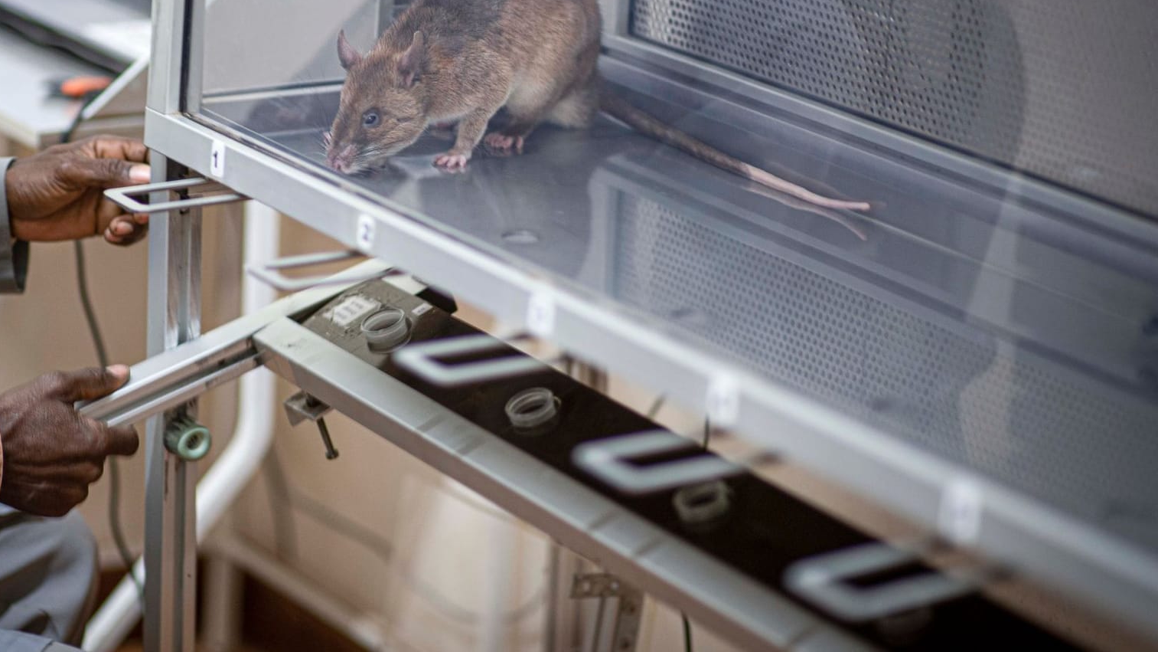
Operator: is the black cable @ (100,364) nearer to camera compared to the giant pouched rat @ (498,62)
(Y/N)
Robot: N.
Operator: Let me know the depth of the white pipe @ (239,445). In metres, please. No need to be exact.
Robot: 2.1
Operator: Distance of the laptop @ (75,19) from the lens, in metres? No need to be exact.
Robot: 2.0
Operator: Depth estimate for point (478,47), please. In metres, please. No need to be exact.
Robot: 1.4
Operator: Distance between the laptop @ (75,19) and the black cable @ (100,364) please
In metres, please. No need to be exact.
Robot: 0.5
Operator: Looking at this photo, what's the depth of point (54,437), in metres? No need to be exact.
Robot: 1.4
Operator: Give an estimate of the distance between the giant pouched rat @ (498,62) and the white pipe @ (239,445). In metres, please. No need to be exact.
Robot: 0.8
